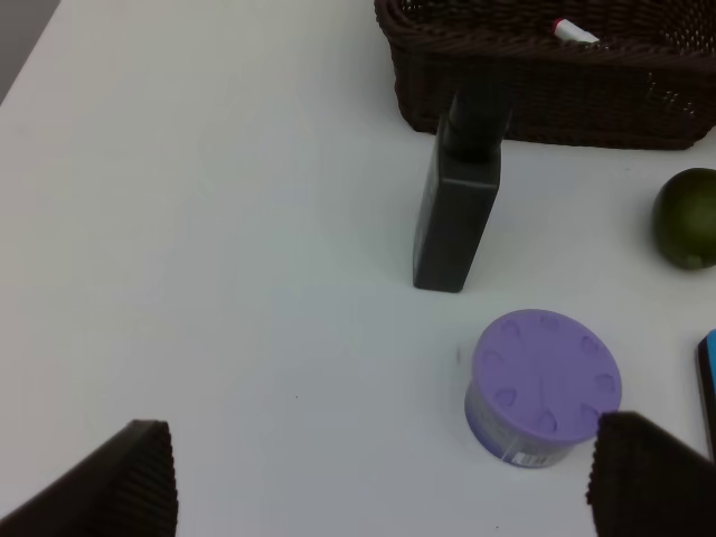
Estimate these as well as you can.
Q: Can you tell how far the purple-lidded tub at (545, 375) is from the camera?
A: Approx. 13.8 in
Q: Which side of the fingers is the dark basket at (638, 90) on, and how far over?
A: 7.3 in right
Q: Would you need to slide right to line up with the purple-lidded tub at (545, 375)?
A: Yes
